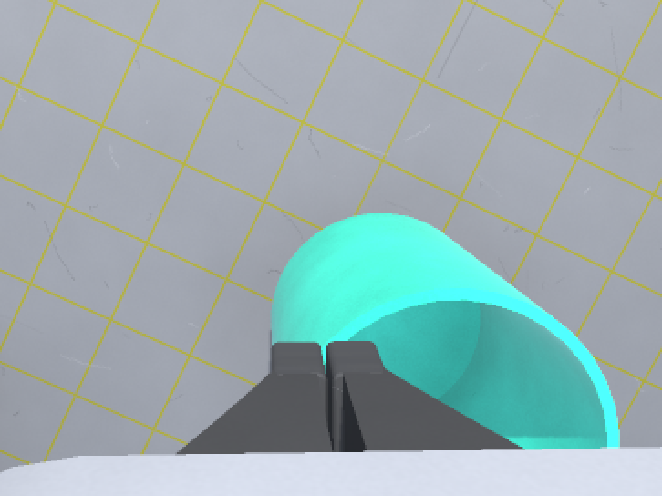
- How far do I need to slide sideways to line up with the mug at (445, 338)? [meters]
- right: 0.06 meters
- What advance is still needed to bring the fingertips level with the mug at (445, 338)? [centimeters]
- 12 centimeters
